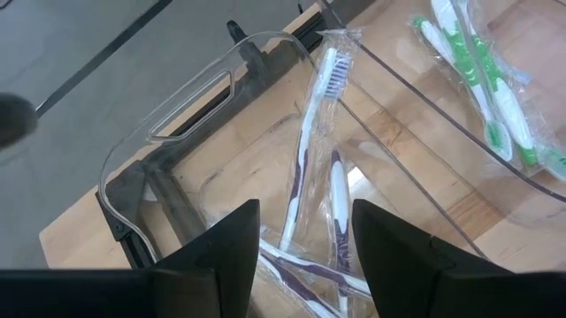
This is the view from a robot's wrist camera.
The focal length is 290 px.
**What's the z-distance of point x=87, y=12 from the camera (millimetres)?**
Around 1854 mm.

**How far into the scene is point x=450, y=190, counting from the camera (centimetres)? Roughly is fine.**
Depth: 23 cm.

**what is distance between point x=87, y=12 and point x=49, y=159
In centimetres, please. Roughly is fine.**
Looks like 99 cm.

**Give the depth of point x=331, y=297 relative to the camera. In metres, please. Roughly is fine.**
About 0.23 m from the camera.

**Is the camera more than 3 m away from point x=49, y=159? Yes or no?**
no

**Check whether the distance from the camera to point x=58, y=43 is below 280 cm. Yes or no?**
yes

